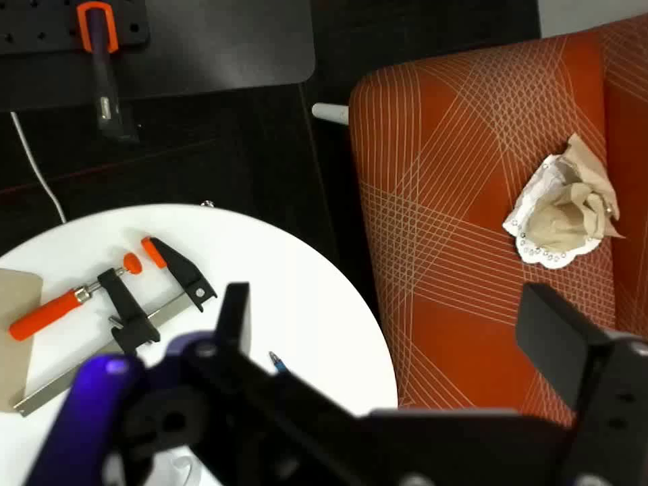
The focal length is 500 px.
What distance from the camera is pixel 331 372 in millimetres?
665

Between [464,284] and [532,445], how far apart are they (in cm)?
96.4

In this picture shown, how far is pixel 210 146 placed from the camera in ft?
3.845

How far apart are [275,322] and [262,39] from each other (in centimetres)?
33.4

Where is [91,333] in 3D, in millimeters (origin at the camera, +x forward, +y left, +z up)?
(538, 260, -102)

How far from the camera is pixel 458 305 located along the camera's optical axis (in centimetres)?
102.8

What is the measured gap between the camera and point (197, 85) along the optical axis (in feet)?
1.464

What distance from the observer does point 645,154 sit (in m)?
0.991

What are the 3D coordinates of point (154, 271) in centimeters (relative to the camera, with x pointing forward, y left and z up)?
(54.7, 19.2, -3.2)

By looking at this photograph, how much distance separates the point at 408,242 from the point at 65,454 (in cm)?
92.0

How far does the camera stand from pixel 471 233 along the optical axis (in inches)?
39.52

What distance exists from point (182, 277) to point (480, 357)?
741mm

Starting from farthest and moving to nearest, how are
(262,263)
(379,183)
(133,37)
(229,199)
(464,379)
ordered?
(229,199) → (464,379) → (379,183) → (262,263) → (133,37)

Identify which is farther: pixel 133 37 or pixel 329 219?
pixel 329 219

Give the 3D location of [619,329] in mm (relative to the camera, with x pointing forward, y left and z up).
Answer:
(1172, -666, -195)

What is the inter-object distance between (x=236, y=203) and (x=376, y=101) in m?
0.466

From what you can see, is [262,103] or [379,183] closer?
[379,183]

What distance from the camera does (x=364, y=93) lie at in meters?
0.929

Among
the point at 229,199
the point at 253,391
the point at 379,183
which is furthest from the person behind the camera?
the point at 229,199

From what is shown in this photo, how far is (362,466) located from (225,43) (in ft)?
1.452

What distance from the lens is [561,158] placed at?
0.994m

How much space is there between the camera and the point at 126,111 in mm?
444

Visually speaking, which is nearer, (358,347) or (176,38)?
(176,38)
